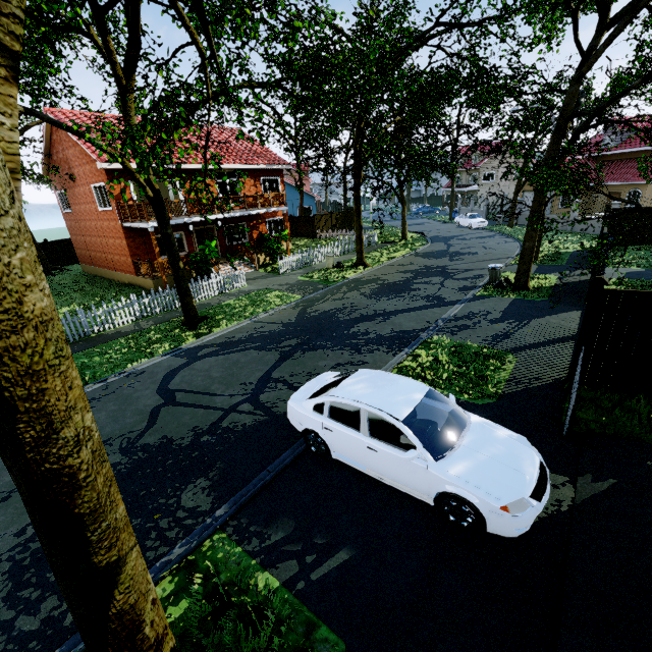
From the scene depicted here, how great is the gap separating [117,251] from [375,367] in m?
18.1

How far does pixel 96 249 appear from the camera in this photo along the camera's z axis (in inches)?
857

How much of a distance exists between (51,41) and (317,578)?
16746 millimetres

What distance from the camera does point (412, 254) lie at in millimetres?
24719

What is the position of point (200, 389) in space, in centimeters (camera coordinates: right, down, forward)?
(-353, 179, 914)

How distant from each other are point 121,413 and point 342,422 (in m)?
5.93

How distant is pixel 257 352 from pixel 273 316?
350cm

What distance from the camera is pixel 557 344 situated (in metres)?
9.86

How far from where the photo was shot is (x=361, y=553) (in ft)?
15.3

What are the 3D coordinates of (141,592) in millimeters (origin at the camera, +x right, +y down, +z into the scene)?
(-1374, 1979, 2422)

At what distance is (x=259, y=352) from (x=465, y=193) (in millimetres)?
49764

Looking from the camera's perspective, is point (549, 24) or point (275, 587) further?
point (549, 24)

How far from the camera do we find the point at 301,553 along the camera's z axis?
15.5 feet

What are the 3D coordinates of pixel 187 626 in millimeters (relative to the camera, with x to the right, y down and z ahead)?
(-1666, 3622, 3936)

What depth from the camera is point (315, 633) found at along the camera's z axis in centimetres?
387

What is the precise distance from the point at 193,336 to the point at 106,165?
11.1 m

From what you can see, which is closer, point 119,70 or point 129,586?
point 129,586

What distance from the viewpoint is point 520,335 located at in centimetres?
1061

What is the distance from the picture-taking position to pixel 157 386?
9.46 meters

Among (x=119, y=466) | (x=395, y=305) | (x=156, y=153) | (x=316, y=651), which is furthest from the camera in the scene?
(x=395, y=305)

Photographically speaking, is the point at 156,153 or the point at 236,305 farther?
the point at 236,305

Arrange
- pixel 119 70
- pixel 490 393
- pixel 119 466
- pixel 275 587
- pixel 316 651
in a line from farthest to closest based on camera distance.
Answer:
1. pixel 119 70
2. pixel 490 393
3. pixel 119 466
4. pixel 275 587
5. pixel 316 651

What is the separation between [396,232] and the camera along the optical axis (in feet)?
111
